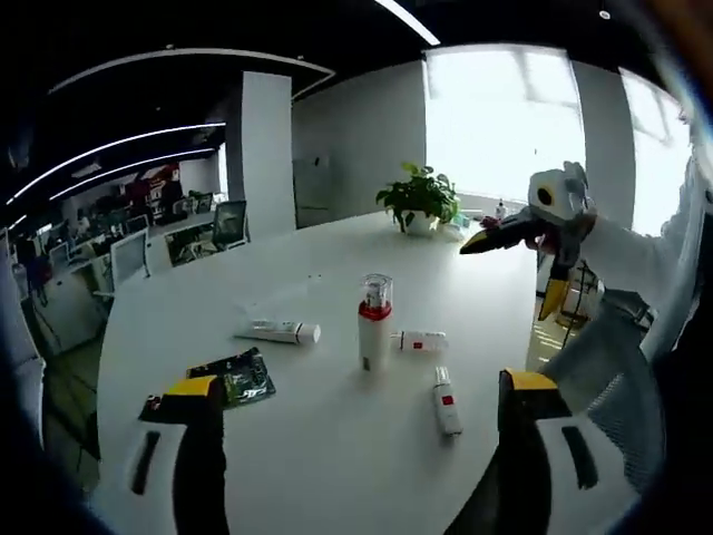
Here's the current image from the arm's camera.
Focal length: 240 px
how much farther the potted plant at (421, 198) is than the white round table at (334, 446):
31 inches.
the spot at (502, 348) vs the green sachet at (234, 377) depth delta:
2 inches.
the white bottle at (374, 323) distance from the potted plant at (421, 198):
33 inches.
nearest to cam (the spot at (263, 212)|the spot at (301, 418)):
The spot at (301, 418).
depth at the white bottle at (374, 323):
12 inches.
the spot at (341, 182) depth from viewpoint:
128 inches.
